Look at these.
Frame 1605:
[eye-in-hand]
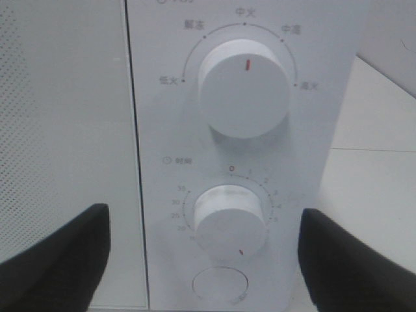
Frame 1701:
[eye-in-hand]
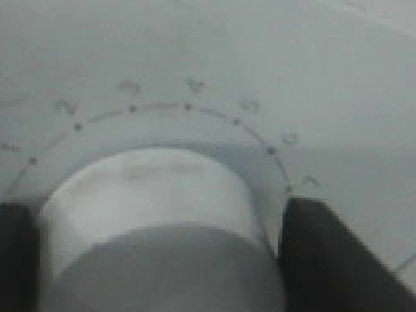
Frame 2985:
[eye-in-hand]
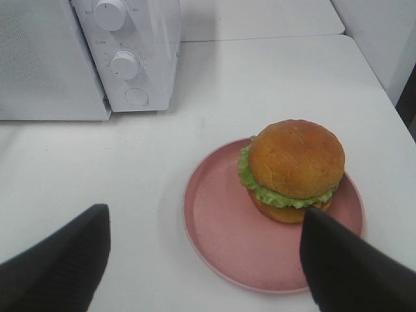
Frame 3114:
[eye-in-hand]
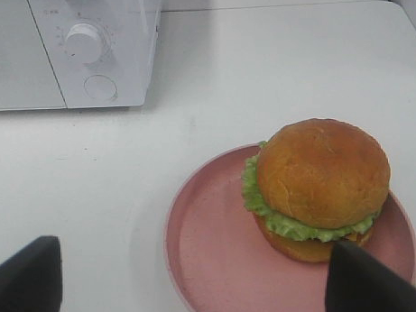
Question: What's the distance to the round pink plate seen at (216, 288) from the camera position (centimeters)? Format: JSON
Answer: {"value_cm": 37.6}

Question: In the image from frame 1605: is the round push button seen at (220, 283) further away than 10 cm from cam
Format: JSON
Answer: {"value": true}

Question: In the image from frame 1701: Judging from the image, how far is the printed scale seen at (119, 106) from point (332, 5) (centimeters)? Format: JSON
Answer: {"value_cm": 3.4}

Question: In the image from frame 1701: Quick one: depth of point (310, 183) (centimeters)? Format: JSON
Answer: {"value_cm": 12.7}

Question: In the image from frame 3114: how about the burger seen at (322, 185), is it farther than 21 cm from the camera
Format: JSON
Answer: {"value": true}

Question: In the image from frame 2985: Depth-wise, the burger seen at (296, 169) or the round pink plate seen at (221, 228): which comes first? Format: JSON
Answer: {"value": "burger"}

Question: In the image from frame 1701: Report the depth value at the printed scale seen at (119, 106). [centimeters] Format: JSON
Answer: {"value_cm": 11.2}

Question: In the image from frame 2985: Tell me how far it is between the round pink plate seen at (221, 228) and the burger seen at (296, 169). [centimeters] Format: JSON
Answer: {"value_cm": 11.8}

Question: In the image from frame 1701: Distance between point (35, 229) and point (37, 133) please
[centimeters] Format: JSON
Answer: {"value_cm": 1.5}

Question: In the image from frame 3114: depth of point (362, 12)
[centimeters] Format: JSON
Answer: {"value_cm": 65.0}

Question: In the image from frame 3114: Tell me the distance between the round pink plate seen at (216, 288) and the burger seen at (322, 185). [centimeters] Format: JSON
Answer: {"value_cm": 12.3}

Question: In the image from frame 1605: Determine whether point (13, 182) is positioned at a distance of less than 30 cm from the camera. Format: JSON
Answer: {"value": true}

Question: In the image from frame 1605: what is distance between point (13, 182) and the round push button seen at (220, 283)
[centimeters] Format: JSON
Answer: {"value_cm": 13.3}

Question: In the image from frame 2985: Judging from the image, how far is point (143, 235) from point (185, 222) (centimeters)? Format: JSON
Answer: {"value_cm": 5.9}

